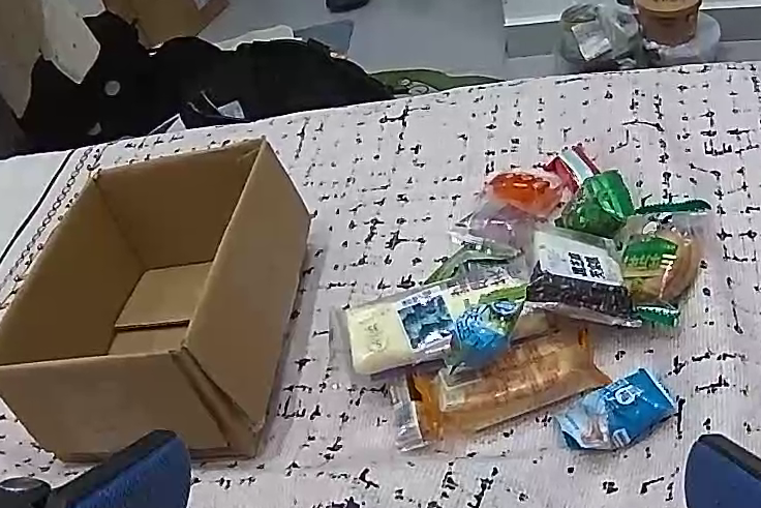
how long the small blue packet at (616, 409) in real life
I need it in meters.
I make the small blue packet at (616, 409) about 0.058 meters.
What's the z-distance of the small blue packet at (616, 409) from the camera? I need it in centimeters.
Looks like 38.8 centimeters.
